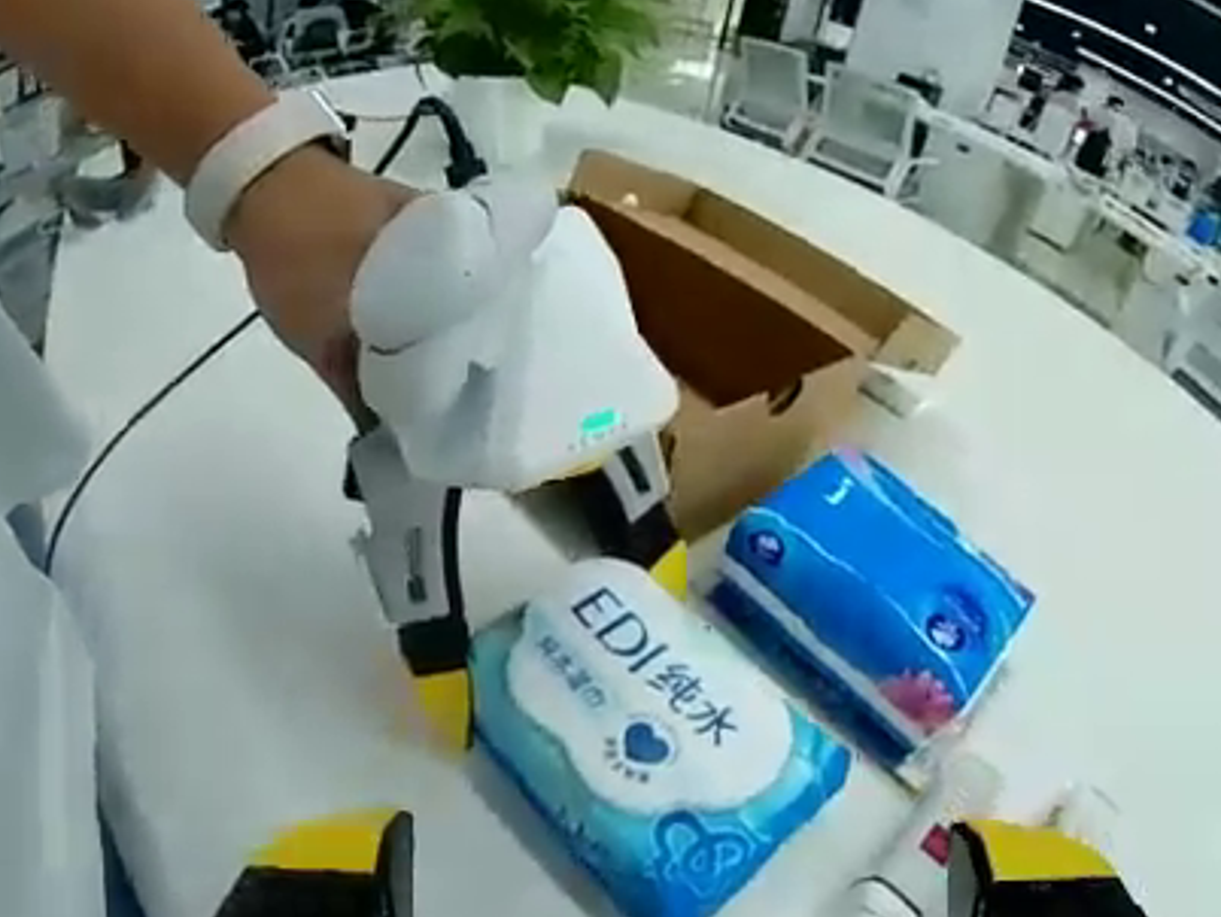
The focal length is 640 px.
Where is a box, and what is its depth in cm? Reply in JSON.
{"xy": [766, 329], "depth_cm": 38.1}
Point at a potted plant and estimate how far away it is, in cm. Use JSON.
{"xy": [523, 28], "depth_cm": 60.8}
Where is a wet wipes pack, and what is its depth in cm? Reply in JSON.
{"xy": [651, 742], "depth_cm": 20.3}
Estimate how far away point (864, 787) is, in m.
0.266
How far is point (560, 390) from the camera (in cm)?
14.0
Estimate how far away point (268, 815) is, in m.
0.210
